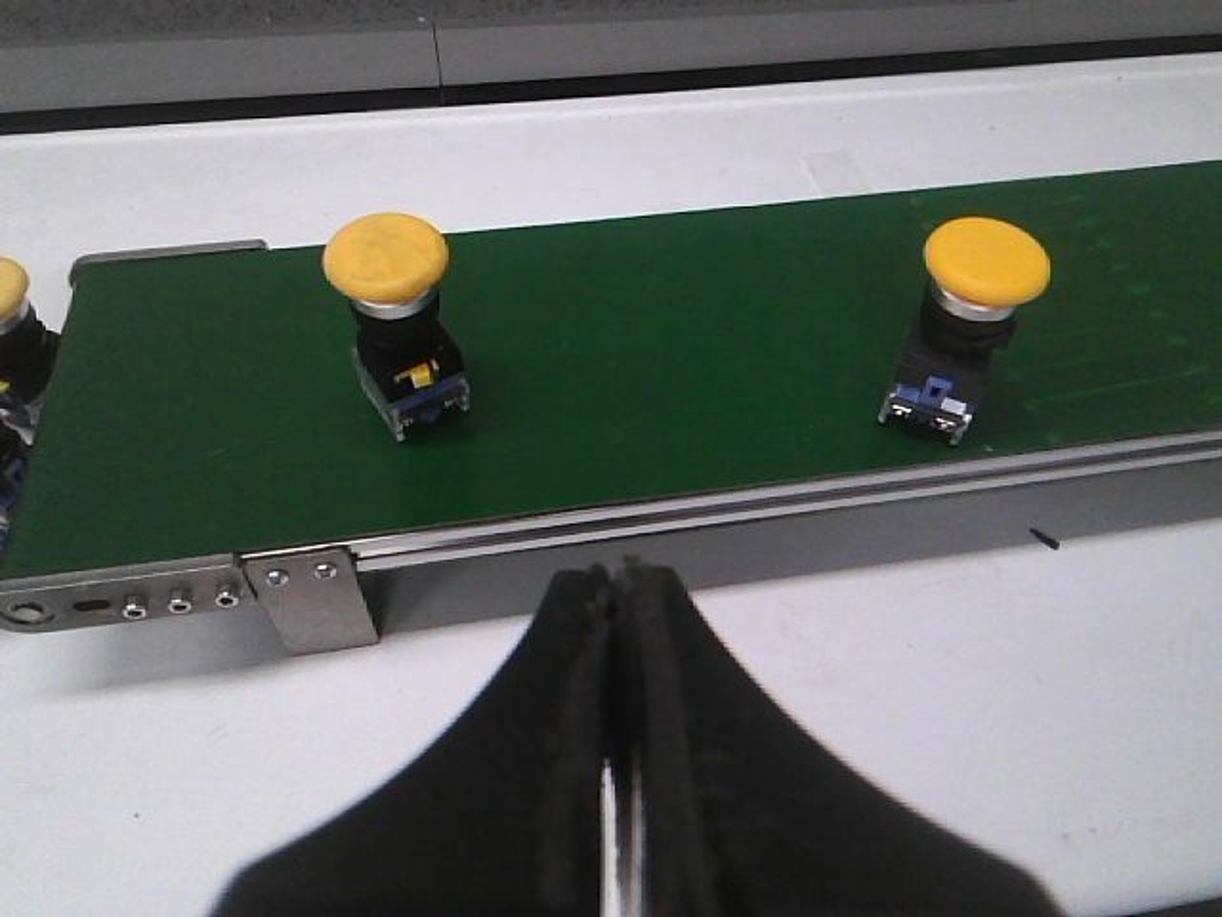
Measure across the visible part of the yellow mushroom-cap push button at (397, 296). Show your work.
True size ≈ 7.5 cm
Edge pixels: (371, 214), (437, 418)
Size in pixels = sqrt((437 - 371)^2 + (418 - 214)^2) = 214 px
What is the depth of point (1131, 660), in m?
0.366
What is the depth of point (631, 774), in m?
0.102
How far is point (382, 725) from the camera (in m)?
0.343
